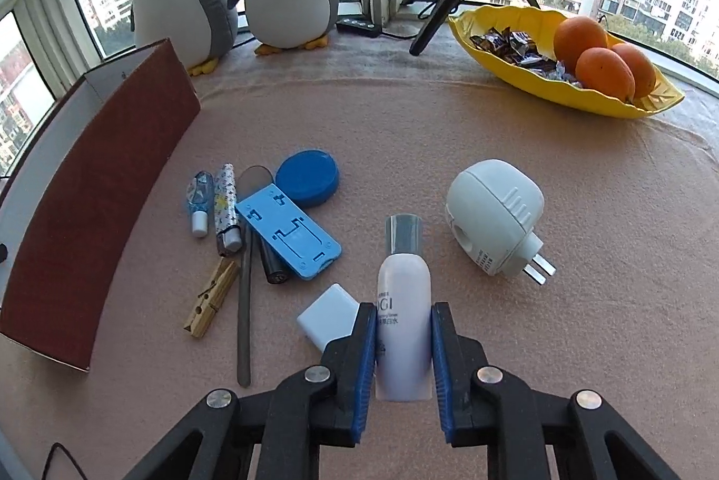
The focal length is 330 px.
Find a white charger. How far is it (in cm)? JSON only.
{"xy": [493, 203], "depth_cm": 17.6}
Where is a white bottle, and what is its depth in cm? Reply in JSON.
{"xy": [402, 351], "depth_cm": 10.6}
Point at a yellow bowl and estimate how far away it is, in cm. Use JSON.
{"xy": [540, 22], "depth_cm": 35.4}
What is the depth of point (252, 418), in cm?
6.4
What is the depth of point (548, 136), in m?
0.280
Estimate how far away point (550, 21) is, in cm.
35.1
